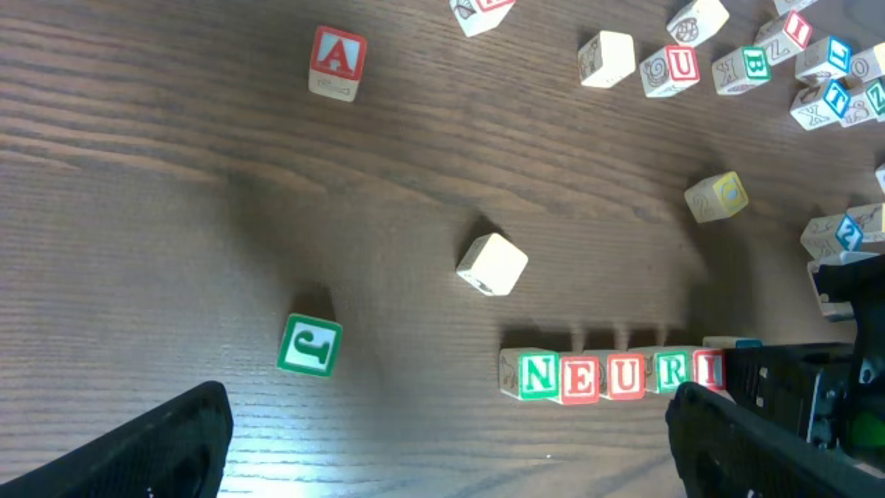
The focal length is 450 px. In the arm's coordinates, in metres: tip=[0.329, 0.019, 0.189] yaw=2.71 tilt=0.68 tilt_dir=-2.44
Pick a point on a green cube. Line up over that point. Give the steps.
Green cube: at (311, 339)
Going straight down, the gripper lands at: (340, 346)
Offset right in the picture ≈ -0.019 m
Offset up in the picture ≈ 0.006 m
Picture right, in the arm's axes = (cos(yaw), sin(yaw)) = (cos(2.71), sin(2.71)) = (-0.908, 0.418)
Picture up, in the arm's axes = (-sin(yaw), cos(yaw)) = (-0.418, -0.908)
Move = offset right * picture right + offset up * picture up = -0.019 * (-0.908, 0.418) + 0.006 * (-0.418, -0.908) = (0.015, -0.013) m
New position = tip + move = (0.329, 0.019) + (0.015, -0.013) = (0.344, 0.006) m
Distance to move = sqrt(0.015^2 + (-0.013)^2) = 0.01985 m
Lined up before the move (within 0.02 m)? 0.01985 < 0.02, so yes
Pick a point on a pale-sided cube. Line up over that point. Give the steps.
Pale-sided cube: at (606, 56)
Going straight down, the gripper lands at: (340, 346)
Offset right in the picture ≈ 0.182 m
Offset up in the picture ≈ 0.213 m
Picture right, in the arm's axes = (cos(yaw), sin(yaw)) = (cos(2.71), sin(2.71)) = (-0.908, 0.418)
Picture up, in the arm's axes = (-sin(yaw), cos(yaw)) = (-0.418, -0.908)
Move = offset right * picture right + offset up * picture up = 0.182 * (-0.908, 0.418) + 0.213 * (-0.418, -0.908) = (-0.254, -0.117) m
New position = tip + move = (0.329, 0.019) + (-0.254, -0.117) = (0.075, -0.098) m
Distance to move = sqrt((-0.254)^2 + (-0.117)^2) = 0.280 m
Lined up before the move (within 0.02 m)? 0.280 >= 0.02, so no
